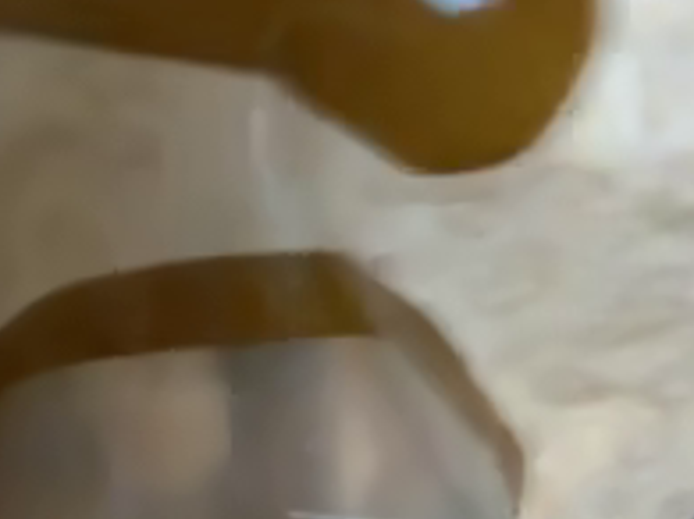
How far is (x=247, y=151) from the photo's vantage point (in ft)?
0.290

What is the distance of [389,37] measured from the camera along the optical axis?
9.0 centimetres

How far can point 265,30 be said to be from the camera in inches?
3.45

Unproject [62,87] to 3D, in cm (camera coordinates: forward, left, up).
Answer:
(8.7, 2.2, 1.3)

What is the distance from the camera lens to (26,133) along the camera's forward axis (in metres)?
0.087

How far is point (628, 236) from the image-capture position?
0.098m

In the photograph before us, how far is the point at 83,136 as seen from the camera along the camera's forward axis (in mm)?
87

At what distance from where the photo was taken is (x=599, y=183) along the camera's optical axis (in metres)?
0.097

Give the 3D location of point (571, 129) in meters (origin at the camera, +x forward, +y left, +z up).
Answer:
(0.096, -0.017, 0.010)

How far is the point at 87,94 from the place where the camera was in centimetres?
8.7

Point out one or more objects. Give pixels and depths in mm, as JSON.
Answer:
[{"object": "PanTree bag", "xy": [154, 175], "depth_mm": 88}]
